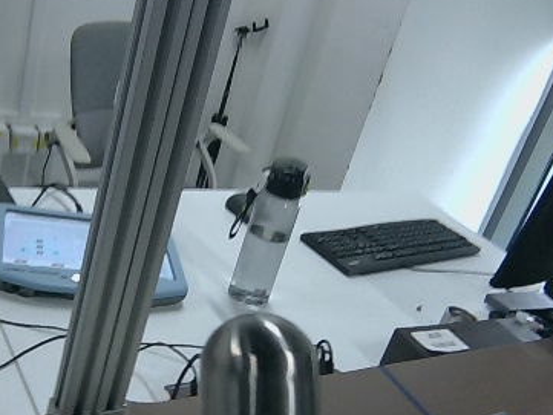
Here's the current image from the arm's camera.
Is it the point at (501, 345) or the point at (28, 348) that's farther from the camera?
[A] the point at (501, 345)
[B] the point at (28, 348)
[A] the point at (501, 345)

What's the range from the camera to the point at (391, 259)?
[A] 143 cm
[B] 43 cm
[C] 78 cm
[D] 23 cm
[A] 143 cm

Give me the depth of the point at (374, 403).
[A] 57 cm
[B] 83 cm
[B] 83 cm

